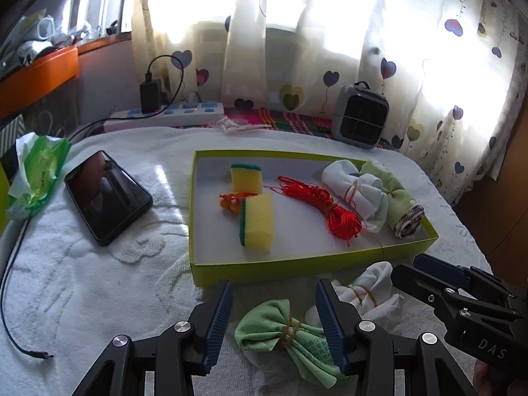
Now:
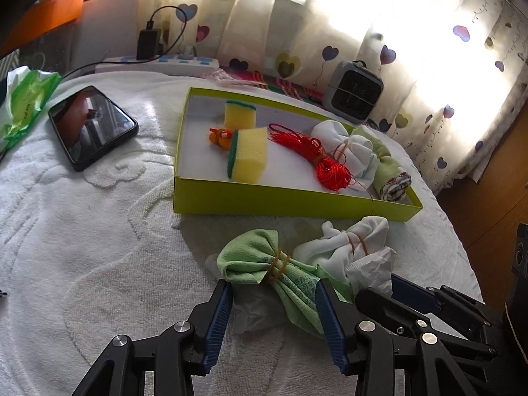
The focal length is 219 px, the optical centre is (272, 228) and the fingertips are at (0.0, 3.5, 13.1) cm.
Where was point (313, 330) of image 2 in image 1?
[321, 384]
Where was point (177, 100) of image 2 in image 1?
[186, 160]
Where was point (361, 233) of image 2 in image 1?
[366, 284]
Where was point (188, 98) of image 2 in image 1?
[195, 163]
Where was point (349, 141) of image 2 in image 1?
[358, 183]
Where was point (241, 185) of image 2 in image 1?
[251, 264]
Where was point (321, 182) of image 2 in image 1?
[333, 233]
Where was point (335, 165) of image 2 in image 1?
[345, 214]
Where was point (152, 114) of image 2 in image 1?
[164, 180]
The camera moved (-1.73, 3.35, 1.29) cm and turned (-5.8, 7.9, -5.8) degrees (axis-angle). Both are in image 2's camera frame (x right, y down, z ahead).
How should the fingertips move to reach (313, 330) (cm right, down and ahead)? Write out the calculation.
Same point in image 1: (321, 384)
Lens distortion: too large to triangulate
Estimated depth: about 11.9 cm
Right of the camera: about 2.4 cm
Down from the camera: about 6.1 cm
Offset = (right, down, depth) - fingertips = (2.4, 6.1, 11.9) - (0.0, 3.5, 13.1) = (2.4, 2.6, -1.2) cm
Would closing now pinch that exact spot? no
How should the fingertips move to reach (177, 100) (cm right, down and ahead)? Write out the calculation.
Same point in image 1: (186, 160)
Lens distortion: too large to triangulate
Estimated depth: about 22.1 cm
Right of the camera: about -11.9 cm
Down from the camera: about -16.0 cm
Offset = (right, down, depth) - fingertips = (-11.9, -16.0, 22.1) - (0.0, 3.5, 13.1) = (-11.9, -19.5, 9.0) cm
Would closing now pinch that exact spot? no
